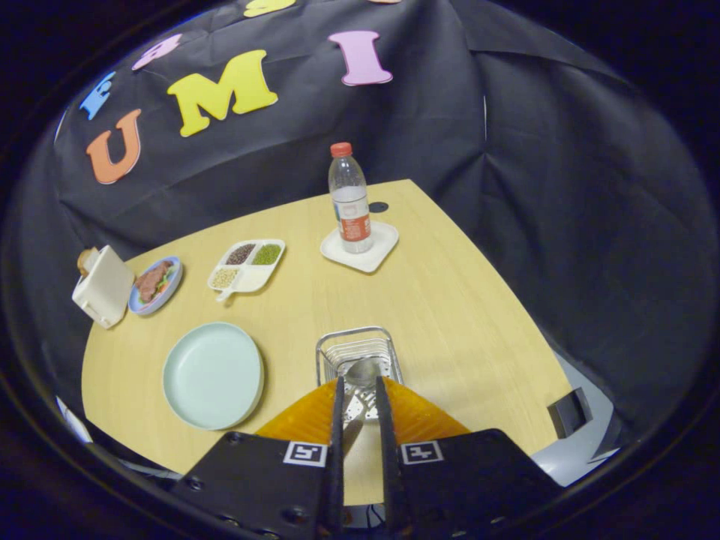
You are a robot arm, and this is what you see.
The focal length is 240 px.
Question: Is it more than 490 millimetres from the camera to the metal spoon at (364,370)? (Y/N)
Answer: N

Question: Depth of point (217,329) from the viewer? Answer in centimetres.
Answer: ~33.0 centimetres

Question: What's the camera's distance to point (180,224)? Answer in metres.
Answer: ~0.725 metres

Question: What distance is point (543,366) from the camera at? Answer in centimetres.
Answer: ~22.2 centimetres

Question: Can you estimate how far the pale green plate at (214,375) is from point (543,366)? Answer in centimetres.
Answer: ~46.5 centimetres

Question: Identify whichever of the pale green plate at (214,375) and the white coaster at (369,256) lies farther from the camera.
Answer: The white coaster

